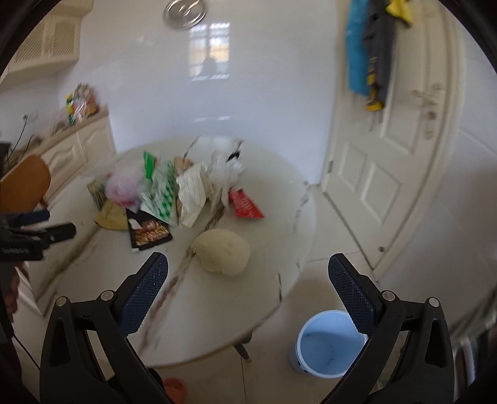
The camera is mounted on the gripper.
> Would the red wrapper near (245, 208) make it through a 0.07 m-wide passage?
Yes
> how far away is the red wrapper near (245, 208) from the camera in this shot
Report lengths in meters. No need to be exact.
0.25
